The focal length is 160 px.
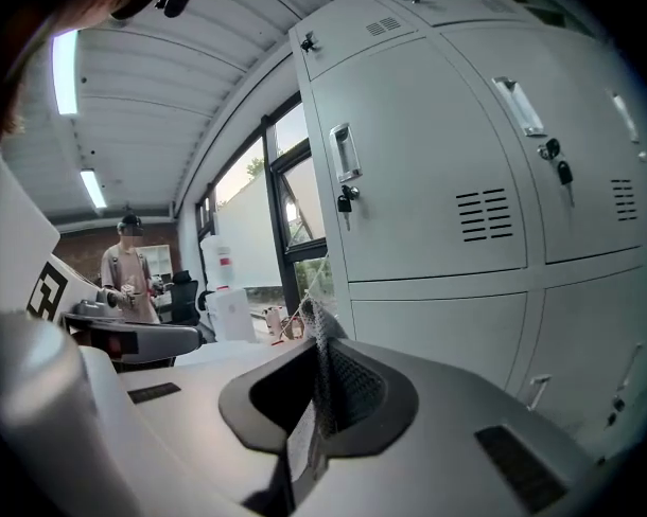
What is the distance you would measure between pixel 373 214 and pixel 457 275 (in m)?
0.144

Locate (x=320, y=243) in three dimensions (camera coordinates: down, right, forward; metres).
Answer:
(-0.111, -0.020, 1.154)

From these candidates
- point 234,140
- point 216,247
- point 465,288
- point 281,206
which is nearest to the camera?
point 465,288

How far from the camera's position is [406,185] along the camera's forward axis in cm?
19.4

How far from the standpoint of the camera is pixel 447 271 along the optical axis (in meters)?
0.177

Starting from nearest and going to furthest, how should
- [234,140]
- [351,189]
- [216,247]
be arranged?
[351,189] < [216,247] < [234,140]

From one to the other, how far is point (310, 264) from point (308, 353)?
1257mm

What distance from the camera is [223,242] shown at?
4.038 ft

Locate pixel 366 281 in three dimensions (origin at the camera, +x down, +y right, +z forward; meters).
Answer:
(0.036, 0.068, 0.248)

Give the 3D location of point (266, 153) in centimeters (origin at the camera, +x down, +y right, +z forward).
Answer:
(-102.5, -55.7, 134.9)

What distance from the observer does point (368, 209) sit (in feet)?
0.754

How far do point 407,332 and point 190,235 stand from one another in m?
4.013

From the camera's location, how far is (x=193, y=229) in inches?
114.22

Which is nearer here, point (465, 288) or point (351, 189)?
point (465, 288)

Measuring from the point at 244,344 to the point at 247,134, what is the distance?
87.22 inches

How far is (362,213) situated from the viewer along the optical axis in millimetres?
236

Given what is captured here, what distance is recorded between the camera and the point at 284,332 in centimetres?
118.4

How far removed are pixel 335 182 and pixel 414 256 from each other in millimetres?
172

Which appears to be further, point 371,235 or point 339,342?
point 371,235

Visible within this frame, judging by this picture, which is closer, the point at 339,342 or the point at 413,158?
the point at 339,342

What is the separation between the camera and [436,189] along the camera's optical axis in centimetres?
17.2

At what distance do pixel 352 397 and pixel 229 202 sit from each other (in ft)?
8.599

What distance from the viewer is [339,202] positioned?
21.9 centimetres
